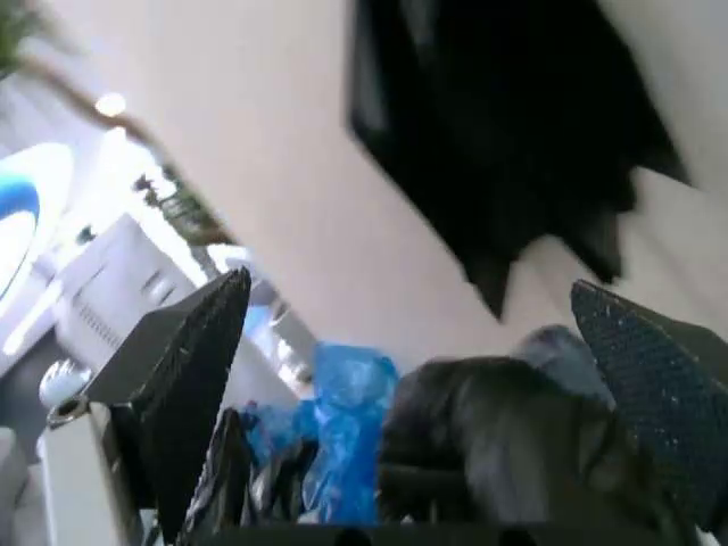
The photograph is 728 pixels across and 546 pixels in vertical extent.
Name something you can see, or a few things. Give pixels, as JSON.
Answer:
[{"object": "garbage bag", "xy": [499, 422]}]

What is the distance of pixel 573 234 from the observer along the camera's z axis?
340 millimetres

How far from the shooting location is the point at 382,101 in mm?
353
